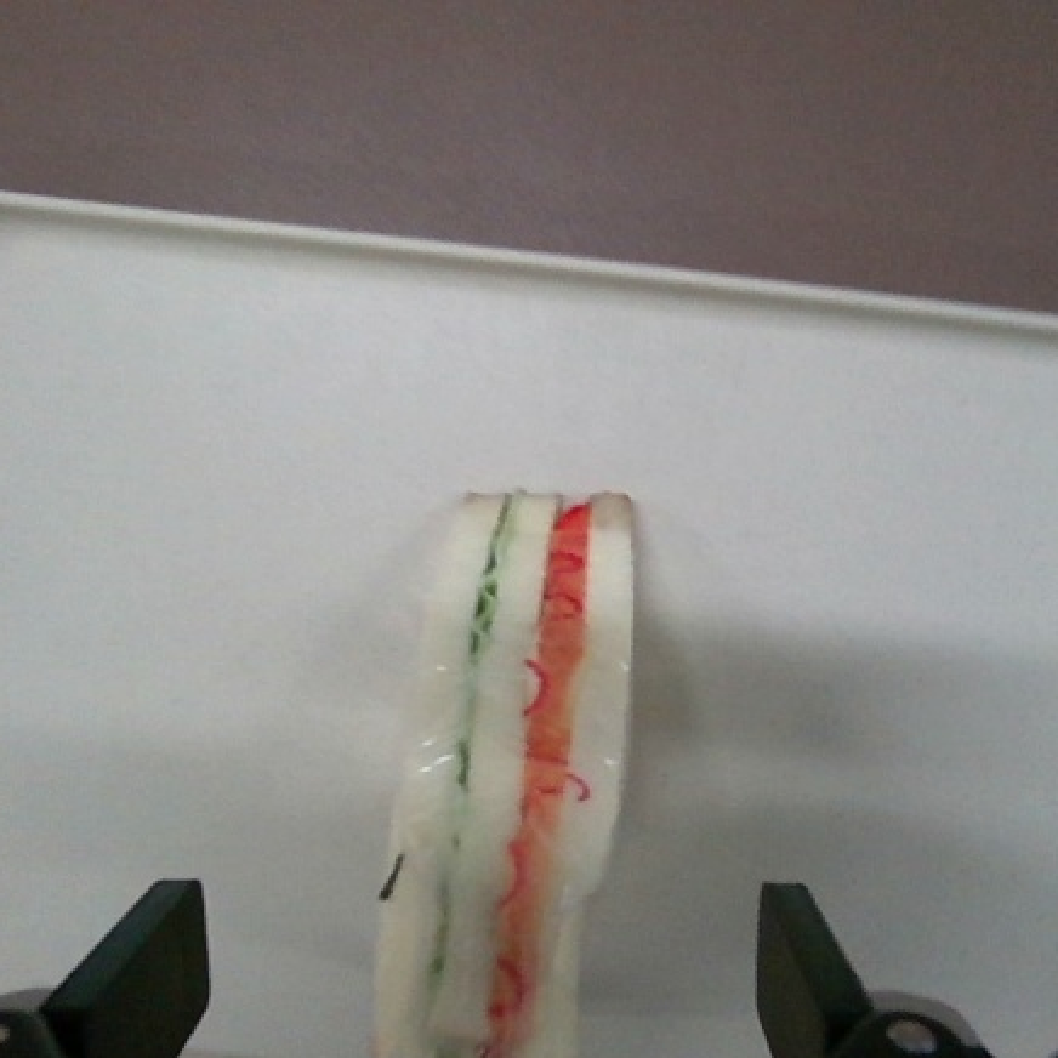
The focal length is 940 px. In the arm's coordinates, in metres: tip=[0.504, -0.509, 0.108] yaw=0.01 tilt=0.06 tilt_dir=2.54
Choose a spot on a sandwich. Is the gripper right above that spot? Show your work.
Sandwich: pixel (513, 792)
Going straight down, the gripper lands at: (510, 813)
Gap right in the picture ≈ 0.000 m
Gap up in the picture ≈ 0.004 m
Picture right, in the arm's axes = (cos(yaw), sin(yaw)) = (cos(0.01), sin(0.01)) = (1.000, 0.010)
Picture up, in the arm's axes = (-sin(yaw), cos(yaw)) = (-0.010, 1.000)
Move = gap right × picture right + gap up × picture up = 0.000 × (1.000, 0.010) + 0.004 × (-0.010, 1.000) = (0.000, 0.004) m
New position = tip + move = (0.504, -0.509) + (0.000, 0.004) = (0.504, -0.505) m
Distance to move = √(0.000² + 0.004²) = 0.004 m
Lined up (within 0.02 m)? 0.004 < 0.02, so yes
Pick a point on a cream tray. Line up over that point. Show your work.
Cream tray: pixel (117, 510)
Going straight down, the gripper lands at: (510, 813)
Gap right in the picture ≈ -0.118 m
Gap up in the picture ≈ 0.063 m
Picture right, in the arm's axes = (cos(yaw), sin(yaw)) = (cos(0.01), sin(0.01)) = (1.000, 0.010)
Picture up, in the arm's axes = (-sin(yaw), cos(yaw)) = (-0.010, 1.000)
Move = gap right × picture right + gap up × picture up = -0.118 × (1.000, 0.010) + 0.063 × (-0.010, 1.000) = (-0.119, 0.062) m
New position = tip + move = (0.504, -0.509) + (-0.119, 0.062) = (0.385, -0.447) m
Distance to move = √((-0.119)² + 0.062²) = 0.134 m
Lined up before the move (within 0.02 m)? 0.134 ≥ 0.02, so no
